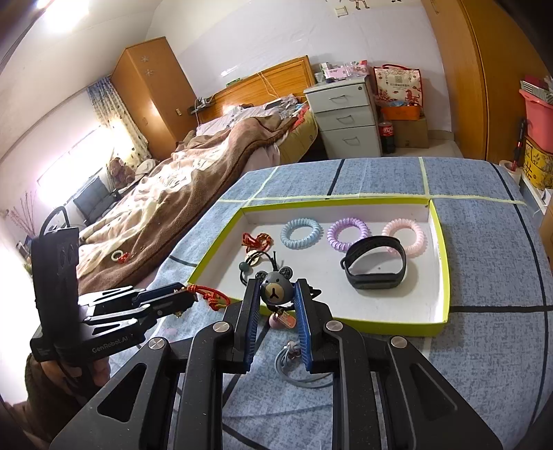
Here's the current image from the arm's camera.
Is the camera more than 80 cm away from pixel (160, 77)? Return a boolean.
true
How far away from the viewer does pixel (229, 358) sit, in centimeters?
Around 6.4 cm.
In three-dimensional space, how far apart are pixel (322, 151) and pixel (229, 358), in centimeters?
I'd say 156.5 cm.
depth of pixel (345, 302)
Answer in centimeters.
Roughly 18.8 cm from the viewpoint.
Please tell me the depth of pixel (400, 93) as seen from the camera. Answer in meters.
About 1.036 m.
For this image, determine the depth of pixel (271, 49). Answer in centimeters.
Maybe 133.6 cm.
